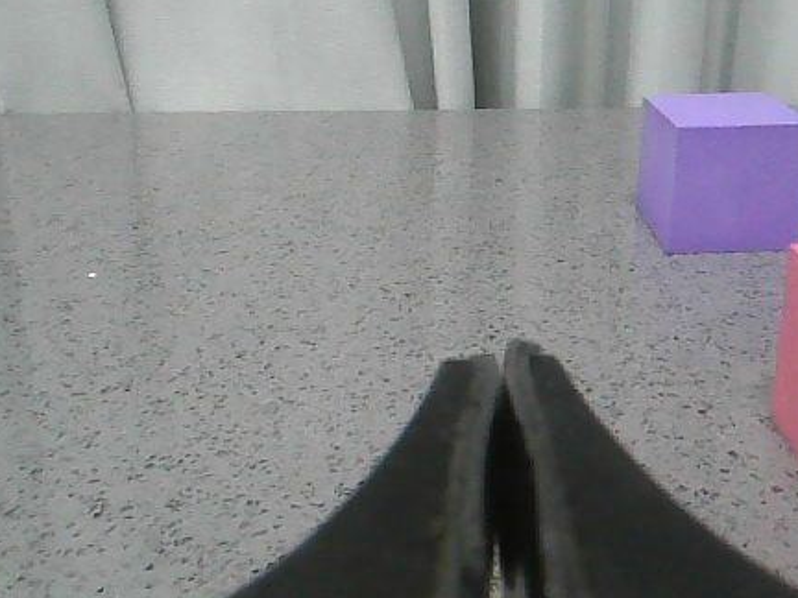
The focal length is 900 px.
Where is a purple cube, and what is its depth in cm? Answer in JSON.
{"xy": [726, 155], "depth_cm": 39.4}
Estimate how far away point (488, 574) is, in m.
0.09
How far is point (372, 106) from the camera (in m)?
0.66
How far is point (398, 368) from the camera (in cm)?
31.6
